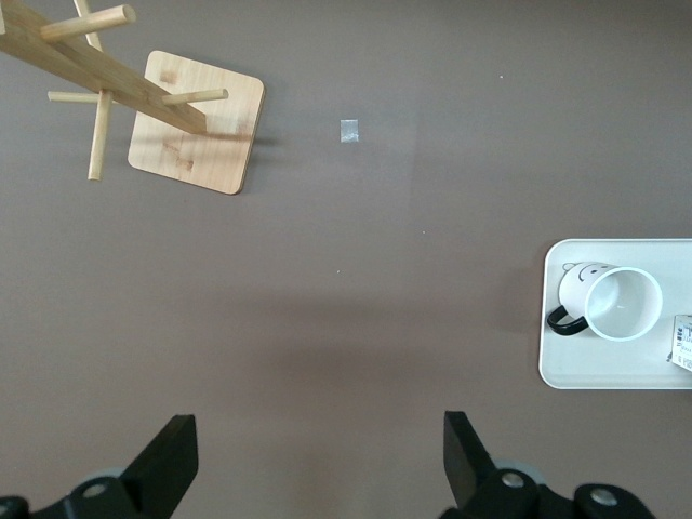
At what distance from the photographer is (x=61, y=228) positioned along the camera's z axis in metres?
0.600

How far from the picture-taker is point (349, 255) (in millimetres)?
596

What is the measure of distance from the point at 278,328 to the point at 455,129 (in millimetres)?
375

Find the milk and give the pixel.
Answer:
(682, 344)

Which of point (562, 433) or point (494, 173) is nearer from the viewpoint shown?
point (494, 173)

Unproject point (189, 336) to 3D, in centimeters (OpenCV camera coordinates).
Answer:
(-23.6, 10.7, 61.8)

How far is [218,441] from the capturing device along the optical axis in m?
0.640

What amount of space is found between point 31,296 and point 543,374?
2.500ft

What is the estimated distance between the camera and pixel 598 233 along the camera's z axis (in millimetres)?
583

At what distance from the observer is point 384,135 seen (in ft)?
1.877

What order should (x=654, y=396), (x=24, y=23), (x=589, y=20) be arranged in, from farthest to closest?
(x=654, y=396) → (x=589, y=20) → (x=24, y=23)

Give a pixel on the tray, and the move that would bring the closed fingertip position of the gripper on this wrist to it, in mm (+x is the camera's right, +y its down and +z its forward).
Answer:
(589, 370), offset (363, 93, 446)

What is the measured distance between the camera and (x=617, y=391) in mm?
614

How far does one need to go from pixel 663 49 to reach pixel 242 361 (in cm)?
71.7

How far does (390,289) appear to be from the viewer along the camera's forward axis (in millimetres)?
601

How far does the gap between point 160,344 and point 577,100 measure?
0.683 metres

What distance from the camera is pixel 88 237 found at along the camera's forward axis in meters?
0.601

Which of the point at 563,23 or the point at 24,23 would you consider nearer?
the point at 24,23

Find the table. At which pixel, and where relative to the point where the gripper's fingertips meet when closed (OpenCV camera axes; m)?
(319,443), offset (-0.035, 0.211, 0.472)

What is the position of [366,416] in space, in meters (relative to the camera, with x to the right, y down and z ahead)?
(0.025, 0.229, 0.628)

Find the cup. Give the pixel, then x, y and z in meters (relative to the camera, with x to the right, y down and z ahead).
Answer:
[611, 303], at (0.369, 0.055, 0.586)
